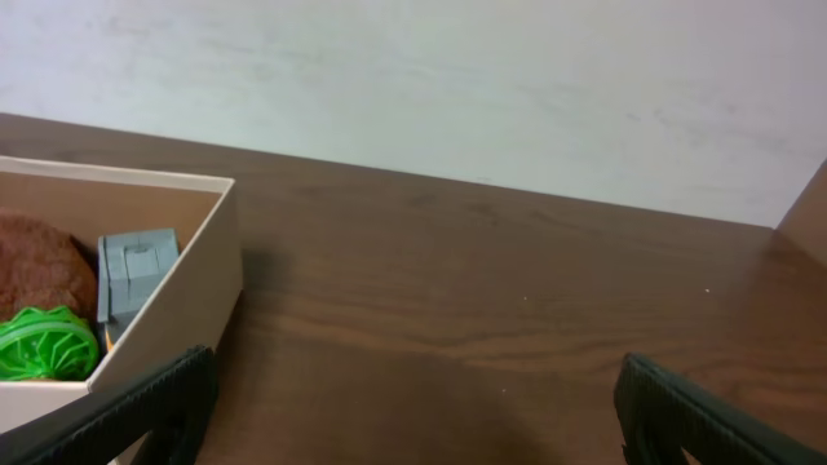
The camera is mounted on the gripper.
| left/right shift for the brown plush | left by 21.5 centimeters |
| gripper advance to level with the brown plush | 13.8 centimeters |
